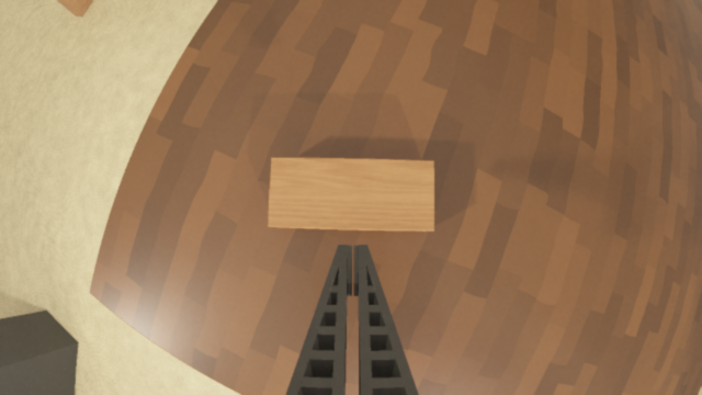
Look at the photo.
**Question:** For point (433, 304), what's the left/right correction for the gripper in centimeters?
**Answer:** right: 5.4 cm

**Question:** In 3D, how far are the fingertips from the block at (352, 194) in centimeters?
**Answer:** 5.3 cm

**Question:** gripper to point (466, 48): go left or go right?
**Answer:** right

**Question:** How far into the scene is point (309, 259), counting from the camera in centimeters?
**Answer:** 20.1 cm

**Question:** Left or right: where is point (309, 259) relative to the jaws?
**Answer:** left

